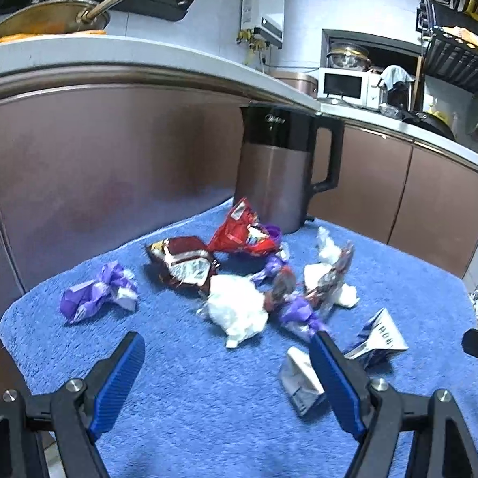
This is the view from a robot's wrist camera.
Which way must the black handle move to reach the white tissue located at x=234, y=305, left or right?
Left

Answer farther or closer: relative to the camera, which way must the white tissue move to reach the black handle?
Farther

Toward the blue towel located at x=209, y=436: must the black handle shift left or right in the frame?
Left

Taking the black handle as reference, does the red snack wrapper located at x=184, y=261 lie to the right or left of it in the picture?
Left

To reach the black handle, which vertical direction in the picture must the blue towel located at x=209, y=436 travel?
Up

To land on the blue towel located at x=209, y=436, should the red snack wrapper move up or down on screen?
Down

